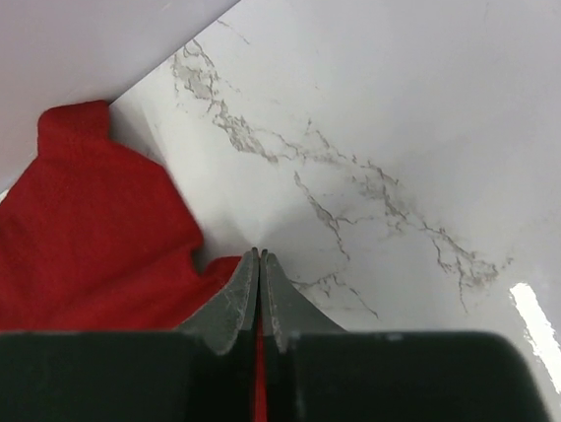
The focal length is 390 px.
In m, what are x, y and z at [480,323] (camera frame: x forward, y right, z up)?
(0.125, 0.064, -0.036)

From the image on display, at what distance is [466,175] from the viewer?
4.86 inches

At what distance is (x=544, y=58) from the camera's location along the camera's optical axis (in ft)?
0.370

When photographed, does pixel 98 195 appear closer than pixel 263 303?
No

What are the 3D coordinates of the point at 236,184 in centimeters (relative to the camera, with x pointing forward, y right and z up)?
(15.8, -1.8, 1.1)

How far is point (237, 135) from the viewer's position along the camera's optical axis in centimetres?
15.7

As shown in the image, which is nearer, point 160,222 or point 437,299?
point 437,299

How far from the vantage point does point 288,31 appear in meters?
0.144

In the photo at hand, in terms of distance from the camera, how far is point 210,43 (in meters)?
0.159

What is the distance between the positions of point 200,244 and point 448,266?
0.097 metres

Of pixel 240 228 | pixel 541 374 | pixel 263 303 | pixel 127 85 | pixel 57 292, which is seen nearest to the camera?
pixel 263 303

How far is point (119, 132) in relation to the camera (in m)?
0.184

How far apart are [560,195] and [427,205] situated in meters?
0.036

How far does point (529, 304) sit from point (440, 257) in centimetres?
2.8

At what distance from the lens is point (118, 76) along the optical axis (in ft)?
0.564

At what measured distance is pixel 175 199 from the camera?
0.171m

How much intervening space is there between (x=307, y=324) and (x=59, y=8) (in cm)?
12.9

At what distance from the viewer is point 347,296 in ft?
0.468

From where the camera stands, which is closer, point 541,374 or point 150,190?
point 541,374

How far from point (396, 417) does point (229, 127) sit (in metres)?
0.141

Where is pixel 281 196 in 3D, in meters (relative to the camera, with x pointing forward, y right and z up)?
(0.151, 0.000, 0.006)

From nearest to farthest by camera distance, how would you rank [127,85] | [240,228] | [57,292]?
1. [240,228]
2. [127,85]
3. [57,292]

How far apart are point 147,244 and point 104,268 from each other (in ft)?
0.098
